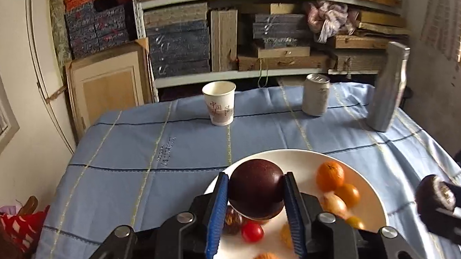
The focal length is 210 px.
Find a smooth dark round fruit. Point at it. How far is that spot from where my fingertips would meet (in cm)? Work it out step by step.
Where the fingertips would meet: pixel (254, 181), depth: about 13.1 cm
Smooth dark round fruit: pixel (256, 189), depth: about 11.2 cm
Forward = object depth - fingertip depth = 11.2 - 13.1 = -1.9 cm
Right of the fingertips: about 0.1 cm
Down from the fingertips: about -0.1 cm
Straight-line distance = sqrt(forward^2 + right^2 + down^2) = sqrt((-1.9)^2 + 0.1^2 + (-0.1)^2) = 1.9 cm
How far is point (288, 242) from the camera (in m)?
0.22
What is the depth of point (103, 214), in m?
0.26
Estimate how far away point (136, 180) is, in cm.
33.0
